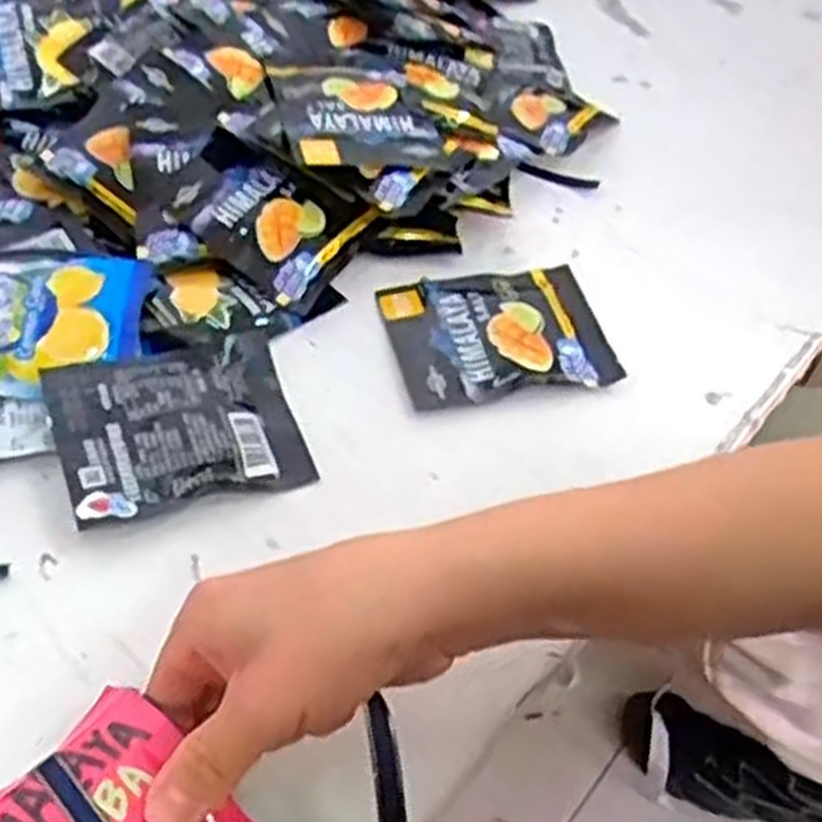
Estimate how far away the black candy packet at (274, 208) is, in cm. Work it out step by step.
Endpoints: (180, 136), (364, 236)
Actual span ≈ 11.1 cm
Span in pixels = sqrt((364 - 180)^2 + (236 - 136)^2) = 209 px
Focal length ≈ 990 px
Depth = focal length * actual span / span in pixels = 990 * 11.1 / 209 = 52.6 cm
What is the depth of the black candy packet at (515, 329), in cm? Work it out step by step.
Endpoints: (393, 351), (598, 321)
Actual span ≈ 10.5 cm
Span in pixels = sqrt((598 - 393)^2 + (351 - 321)^2) = 207 px
Depth = focal length * actual span / span in pixels = 990 * 10.5 / 207 = 50.2 cm
